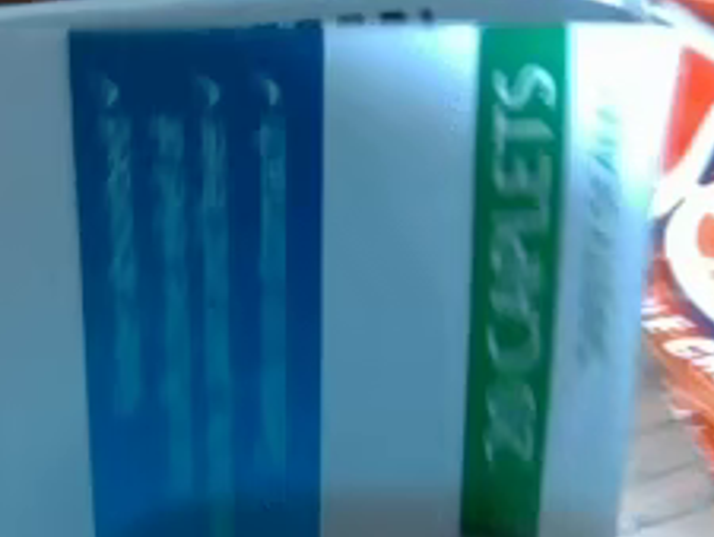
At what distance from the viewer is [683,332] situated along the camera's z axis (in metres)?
0.167

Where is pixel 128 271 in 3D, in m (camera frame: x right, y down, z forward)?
(-0.013, 0.000, 0.059)

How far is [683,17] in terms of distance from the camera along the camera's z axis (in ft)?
0.521

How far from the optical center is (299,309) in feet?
0.199

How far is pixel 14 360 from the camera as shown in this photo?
0.060 meters

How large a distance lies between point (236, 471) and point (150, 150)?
0.020 m

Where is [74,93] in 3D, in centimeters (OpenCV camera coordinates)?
(-1.6, -1.0, 5.8)

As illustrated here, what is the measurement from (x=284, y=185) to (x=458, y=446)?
0.062 feet

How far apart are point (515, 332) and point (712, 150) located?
106 millimetres

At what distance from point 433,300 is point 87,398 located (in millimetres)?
21

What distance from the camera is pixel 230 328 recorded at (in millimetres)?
60

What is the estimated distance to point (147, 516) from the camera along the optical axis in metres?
0.062

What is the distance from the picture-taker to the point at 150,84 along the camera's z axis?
2.28 inches

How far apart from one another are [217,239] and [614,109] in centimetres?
2.3

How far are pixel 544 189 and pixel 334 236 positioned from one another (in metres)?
0.012

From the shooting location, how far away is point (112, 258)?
0.194 ft

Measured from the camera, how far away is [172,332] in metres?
0.060

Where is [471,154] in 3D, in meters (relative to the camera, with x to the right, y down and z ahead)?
(0.006, -0.006, 0.060)
